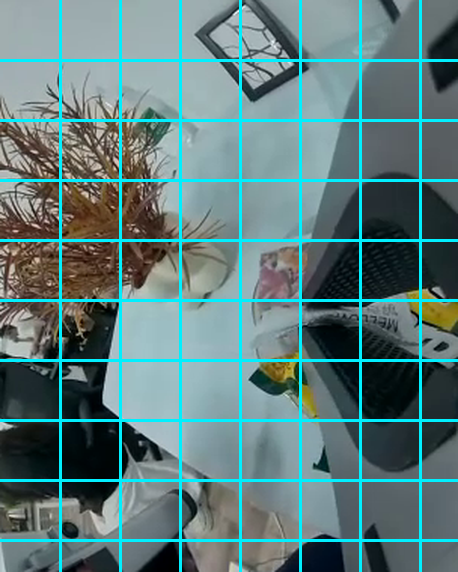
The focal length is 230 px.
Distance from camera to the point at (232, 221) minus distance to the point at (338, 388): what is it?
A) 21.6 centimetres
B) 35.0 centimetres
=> A)
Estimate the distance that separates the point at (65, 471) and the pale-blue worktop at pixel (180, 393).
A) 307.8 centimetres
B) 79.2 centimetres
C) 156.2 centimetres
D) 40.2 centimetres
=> B)
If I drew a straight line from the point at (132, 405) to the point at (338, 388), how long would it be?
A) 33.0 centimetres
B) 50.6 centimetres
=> A)
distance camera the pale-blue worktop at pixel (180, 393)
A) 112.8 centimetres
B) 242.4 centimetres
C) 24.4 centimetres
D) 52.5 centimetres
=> C)
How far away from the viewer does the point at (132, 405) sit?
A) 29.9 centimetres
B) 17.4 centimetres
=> A)
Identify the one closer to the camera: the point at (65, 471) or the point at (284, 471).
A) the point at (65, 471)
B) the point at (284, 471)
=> B)
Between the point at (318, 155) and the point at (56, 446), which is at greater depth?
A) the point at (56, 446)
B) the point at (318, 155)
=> A)
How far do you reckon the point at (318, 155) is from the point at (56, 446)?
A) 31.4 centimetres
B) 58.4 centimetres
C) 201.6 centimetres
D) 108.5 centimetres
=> D)
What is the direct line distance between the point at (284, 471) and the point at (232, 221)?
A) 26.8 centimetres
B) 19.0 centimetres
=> A)
